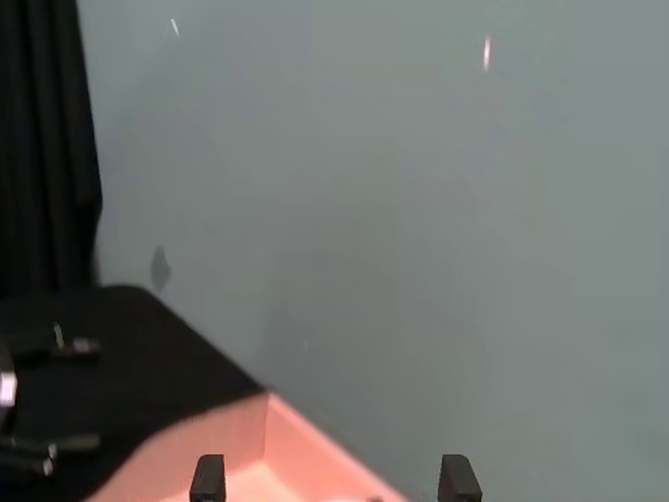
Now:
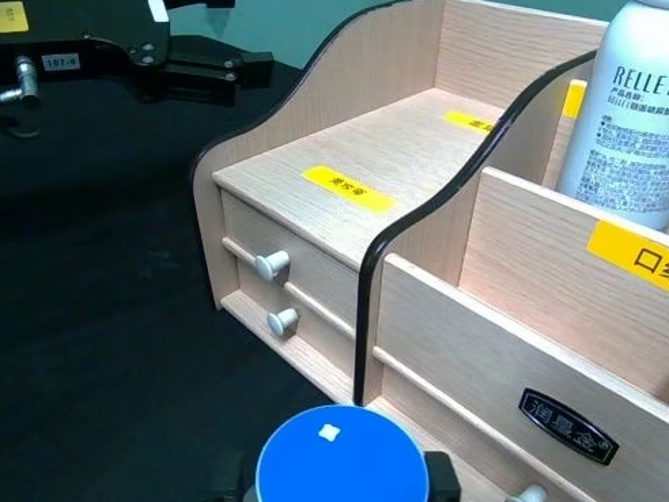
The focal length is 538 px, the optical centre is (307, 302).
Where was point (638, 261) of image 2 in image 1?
out of view
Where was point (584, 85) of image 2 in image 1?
out of view
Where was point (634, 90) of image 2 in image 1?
out of view
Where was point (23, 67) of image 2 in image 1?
out of view
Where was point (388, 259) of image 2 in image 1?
out of view
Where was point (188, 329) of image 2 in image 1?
out of view
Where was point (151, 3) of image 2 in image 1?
[2, 380]
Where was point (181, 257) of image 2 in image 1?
out of view
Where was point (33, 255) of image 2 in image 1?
out of view
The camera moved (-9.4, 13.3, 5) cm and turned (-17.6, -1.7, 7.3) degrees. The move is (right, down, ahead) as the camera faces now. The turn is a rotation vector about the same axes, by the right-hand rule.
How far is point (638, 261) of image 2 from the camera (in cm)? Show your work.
Match in image 1: out of view, so can't triangulate
Estimated depth ≈ 17.9 cm
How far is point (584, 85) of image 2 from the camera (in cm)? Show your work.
Match in image 1: out of view, so can't triangulate
Estimated depth ≈ 22.6 cm
